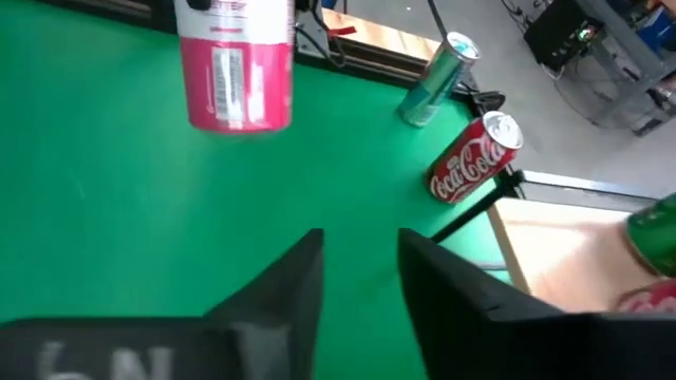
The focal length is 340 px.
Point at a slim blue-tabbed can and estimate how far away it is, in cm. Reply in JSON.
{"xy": [456, 56], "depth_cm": 44.0}
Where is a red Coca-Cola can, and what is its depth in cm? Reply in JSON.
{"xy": [480, 152], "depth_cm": 38.4}
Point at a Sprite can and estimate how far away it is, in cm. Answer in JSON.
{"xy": [651, 223], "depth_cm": 28.7}
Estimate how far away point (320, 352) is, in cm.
30.8
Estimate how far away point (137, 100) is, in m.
0.39
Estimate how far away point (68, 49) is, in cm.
39.7
